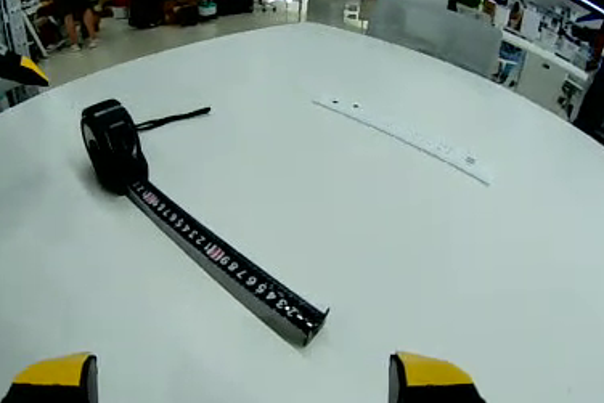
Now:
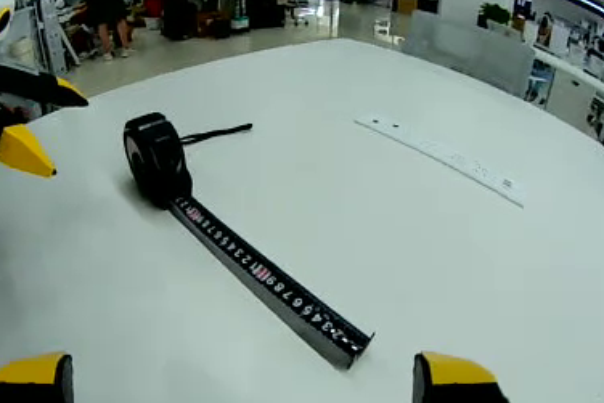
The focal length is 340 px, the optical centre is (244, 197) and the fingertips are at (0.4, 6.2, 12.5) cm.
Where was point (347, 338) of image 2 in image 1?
[301, 315]
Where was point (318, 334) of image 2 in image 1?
[273, 312]
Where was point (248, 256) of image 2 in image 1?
[202, 236]
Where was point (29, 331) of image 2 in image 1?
[0, 326]
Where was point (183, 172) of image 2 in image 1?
[139, 157]
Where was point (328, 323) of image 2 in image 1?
[282, 300]
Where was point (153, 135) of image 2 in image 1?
[108, 121]
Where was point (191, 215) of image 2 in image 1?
[148, 199]
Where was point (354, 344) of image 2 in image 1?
[309, 321]
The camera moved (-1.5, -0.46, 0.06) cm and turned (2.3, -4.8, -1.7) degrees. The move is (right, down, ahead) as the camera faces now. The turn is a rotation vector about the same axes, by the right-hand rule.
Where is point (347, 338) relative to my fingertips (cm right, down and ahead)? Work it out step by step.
Same point in image 1: (301, 315)
Lens distortion: too large to triangulate
Depth by eye ~ 21.6 cm
Right of the camera ~ 7.2 cm
Down from the camera ~ 9.9 cm
From the fingertips = (right, down, depth) - fingertips = (7.2, 9.9, 21.6) - (0.4, 6.2, 12.5) = (6.8, 3.7, 9.1) cm
Would closing now pinch that exact spot? no
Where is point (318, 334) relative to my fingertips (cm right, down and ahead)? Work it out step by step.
Same point in image 1: (273, 312)
Lens distortion: too large to triangulate
Depth by eye ~ 22.3 cm
Right of the camera ~ 5.3 cm
Down from the camera ~ 9.7 cm
From the fingertips = (right, down, depth) - fingertips = (5.3, 9.7, 22.3) - (0.4, 6.2, 12.5) = (4.9, 3.5, 9.8) cm
Would closing now pinch that exact spot? no
